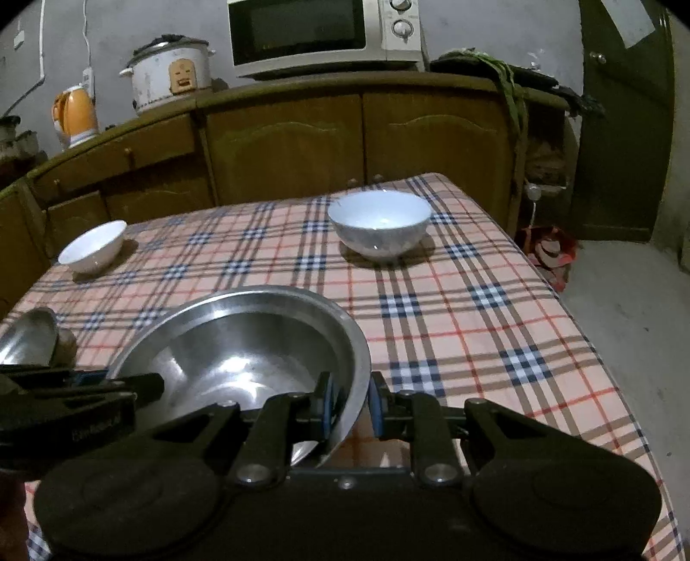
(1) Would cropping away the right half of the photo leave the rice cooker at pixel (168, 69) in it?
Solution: yes
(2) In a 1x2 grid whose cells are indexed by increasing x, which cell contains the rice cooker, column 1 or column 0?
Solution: column 0
